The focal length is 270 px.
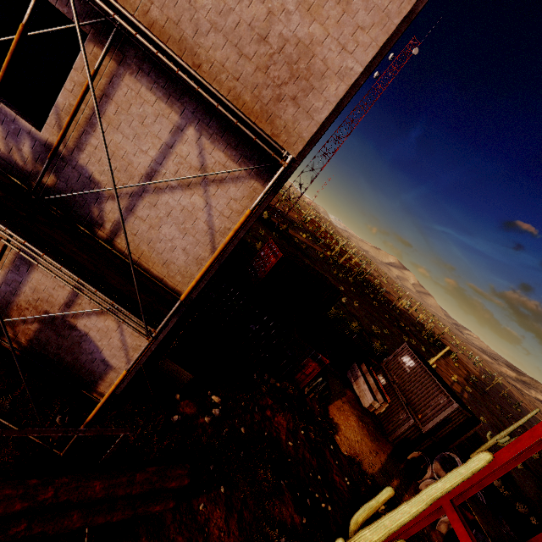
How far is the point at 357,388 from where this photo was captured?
20.2m

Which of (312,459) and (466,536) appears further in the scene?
(312,459)

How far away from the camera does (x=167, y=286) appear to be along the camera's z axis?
670cm

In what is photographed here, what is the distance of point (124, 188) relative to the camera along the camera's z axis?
6.05 metres

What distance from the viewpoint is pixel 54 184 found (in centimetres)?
608

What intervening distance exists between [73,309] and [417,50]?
294 feet

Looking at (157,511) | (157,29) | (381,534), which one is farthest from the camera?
(381,534)

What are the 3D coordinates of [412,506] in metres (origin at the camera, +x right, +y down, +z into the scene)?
(3.66, 6.12, 7.03)

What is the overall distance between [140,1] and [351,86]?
4298 millimetres

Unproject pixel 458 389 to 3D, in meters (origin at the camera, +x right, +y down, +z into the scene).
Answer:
(50.88, 32.04, 73.50)

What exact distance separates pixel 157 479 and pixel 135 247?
18.0 feet

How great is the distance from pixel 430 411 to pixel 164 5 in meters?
21.1

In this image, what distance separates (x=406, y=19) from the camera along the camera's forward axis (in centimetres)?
513

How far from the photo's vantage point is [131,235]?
636 cm

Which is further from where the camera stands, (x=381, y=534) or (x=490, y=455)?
(x=381, y=534)

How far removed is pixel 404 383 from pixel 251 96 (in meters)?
20.2

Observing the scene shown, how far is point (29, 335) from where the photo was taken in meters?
7.23

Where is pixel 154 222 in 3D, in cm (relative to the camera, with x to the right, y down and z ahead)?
(-269, -112, 625)

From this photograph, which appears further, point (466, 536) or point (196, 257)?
point (466, 536)

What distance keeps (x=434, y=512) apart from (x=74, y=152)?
578 inches

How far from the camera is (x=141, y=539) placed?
20.2ft

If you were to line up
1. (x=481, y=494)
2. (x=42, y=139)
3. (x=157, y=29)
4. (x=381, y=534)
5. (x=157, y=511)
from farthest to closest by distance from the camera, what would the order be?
(x=481, y=494), (x=381, y=534), (x=157, y=511), (x=42, y=139), (x=157, y=29)

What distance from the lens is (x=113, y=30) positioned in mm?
5215
